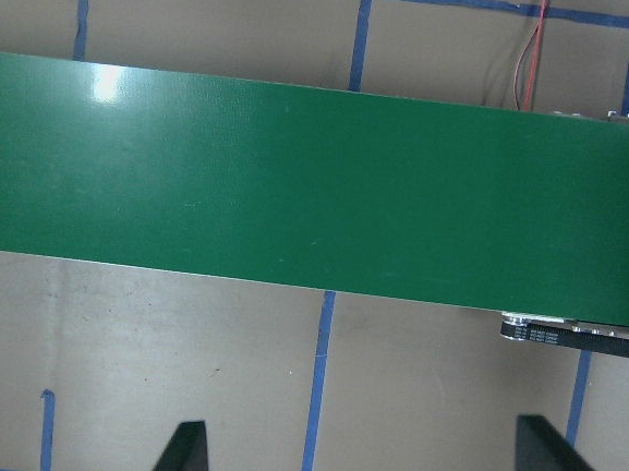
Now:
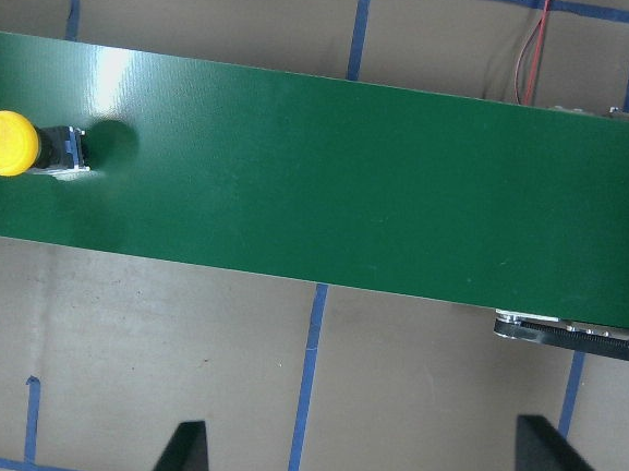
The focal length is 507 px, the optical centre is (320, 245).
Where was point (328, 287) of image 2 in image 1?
[336, 294]
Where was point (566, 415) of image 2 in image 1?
[574, 415]
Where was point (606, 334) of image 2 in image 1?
[612, 333]
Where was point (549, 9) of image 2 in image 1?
[545, 16]
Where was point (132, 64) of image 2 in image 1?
[136, 81]
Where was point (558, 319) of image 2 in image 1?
[563, 320]
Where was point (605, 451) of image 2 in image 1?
[614, 450]
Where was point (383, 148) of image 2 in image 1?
[387, 157]
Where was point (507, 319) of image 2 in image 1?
[513, 322]
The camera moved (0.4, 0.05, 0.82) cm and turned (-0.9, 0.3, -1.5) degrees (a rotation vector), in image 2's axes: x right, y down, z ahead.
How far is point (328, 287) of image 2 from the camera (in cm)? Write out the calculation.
In image 1: (336, 294)
Lens distortion: small
With the camera's turn undone = (336, 294) rotated by (0.9, -0.3, 1.5) degrees = (332, 286)
Disparity in x = 332 − 328 = 4 px, too small to triangulate
Estimated depth ≈ 45.1 cm
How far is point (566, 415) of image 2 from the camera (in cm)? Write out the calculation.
In image 1: (574, 415)
Lens distortion: small
With the camera's turn undone = (574, 415) rotated by (0.9, -0.3, 1.5) degrees = (565, 412)
Disparity in y = 412 − 415 = -3 px, too small to triangulate
Estimated depth ≈ 46.0 cm
